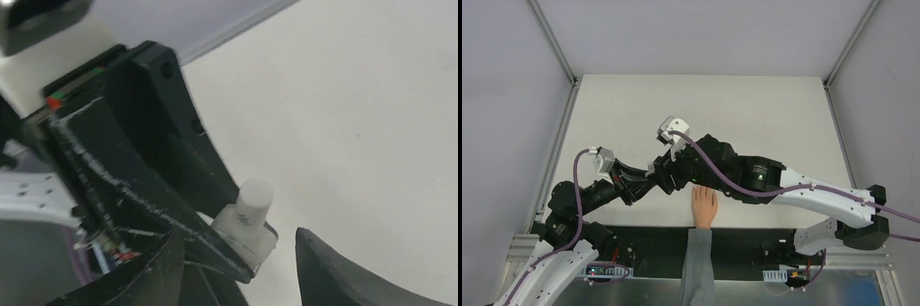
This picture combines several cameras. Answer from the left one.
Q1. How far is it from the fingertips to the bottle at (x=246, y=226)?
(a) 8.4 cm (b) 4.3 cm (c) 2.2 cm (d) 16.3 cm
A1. c

